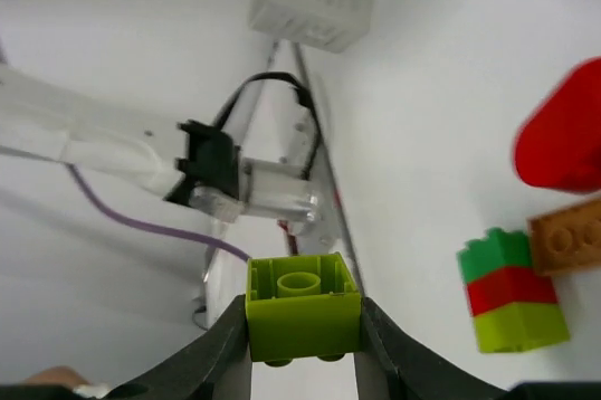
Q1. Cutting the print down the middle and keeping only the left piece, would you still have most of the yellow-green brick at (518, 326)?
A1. no

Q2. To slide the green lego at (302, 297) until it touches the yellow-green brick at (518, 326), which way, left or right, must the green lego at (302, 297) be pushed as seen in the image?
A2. right

